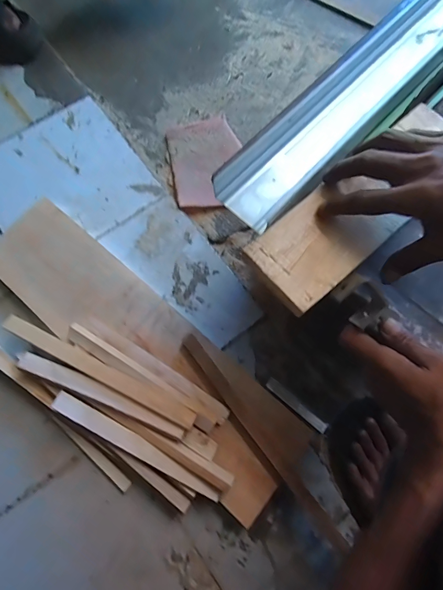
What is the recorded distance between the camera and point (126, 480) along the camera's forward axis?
49.6cm

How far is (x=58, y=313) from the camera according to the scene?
21.40 inches

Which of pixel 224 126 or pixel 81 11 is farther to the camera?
pixel 81 11

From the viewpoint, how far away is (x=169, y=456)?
463 millimetres

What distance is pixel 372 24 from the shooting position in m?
0.750

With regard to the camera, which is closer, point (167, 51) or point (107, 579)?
point (107, 579)

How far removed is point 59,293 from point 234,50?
629mm

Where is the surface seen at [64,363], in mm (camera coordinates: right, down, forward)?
(-233, 101, 502)

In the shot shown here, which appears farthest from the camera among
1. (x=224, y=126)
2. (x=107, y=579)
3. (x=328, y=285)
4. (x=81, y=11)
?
(x=81, y=11)

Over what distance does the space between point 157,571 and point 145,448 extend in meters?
0.168

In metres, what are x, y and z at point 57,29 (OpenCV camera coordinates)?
(-0.365, -0.593, 0.755)

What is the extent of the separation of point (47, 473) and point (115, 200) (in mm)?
466

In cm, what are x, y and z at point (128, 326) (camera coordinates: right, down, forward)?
(-14.8, 5.0, 53.8)

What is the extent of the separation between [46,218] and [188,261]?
0.825ft

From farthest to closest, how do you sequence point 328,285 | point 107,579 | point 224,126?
point 224,126 > point 107,579 > point 328,285

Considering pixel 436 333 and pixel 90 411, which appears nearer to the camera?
pixel 436 333

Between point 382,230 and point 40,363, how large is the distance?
487mm

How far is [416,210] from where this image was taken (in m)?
0.277

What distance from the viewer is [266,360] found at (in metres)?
0.562

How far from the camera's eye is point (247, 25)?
754mm

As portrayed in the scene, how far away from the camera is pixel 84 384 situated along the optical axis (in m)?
0.485

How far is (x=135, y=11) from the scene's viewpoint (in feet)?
2.415

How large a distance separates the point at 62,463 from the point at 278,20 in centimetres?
96.9
